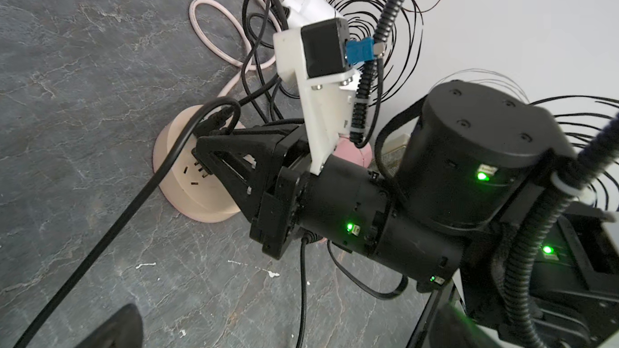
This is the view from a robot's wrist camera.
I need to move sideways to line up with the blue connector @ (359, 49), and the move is 4.4 cm right.
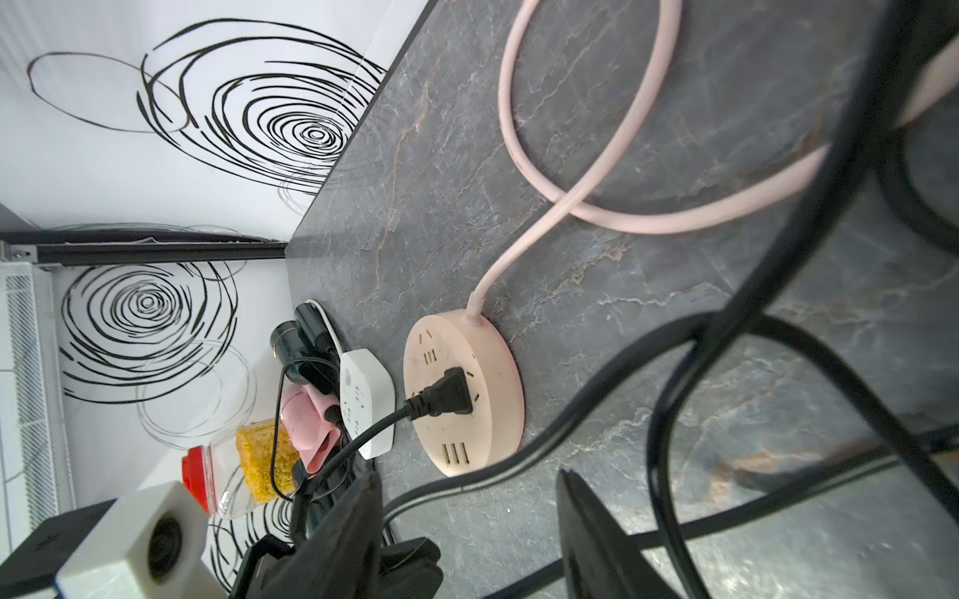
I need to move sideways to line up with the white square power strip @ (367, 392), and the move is 10.8 cm left.
